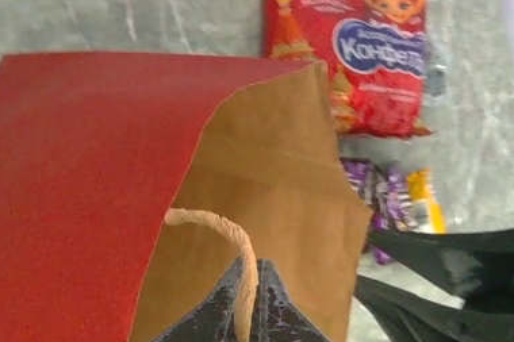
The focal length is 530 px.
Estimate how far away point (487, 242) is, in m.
0.31
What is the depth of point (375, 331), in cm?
61.4
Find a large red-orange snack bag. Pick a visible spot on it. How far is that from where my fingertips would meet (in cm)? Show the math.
Where the fingertips would meet: at (281, 274), depth ≈ 14.9 cm
Large red-orange snack bag: at (340, 11), depth ≈ 55.8 cm
Forward = object depth − fingertip depth = 55.8 − 14.9 = 40.9 cm
Right of the fingertips ≈ 6.5 cm
Down from the fingertips ≈ -22.6 cm
Straight-line distance = √(forward² + right² + down²) = √(40.9² + 6.5² + (-22.6)²) = 47.2 cm
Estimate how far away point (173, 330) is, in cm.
9.5
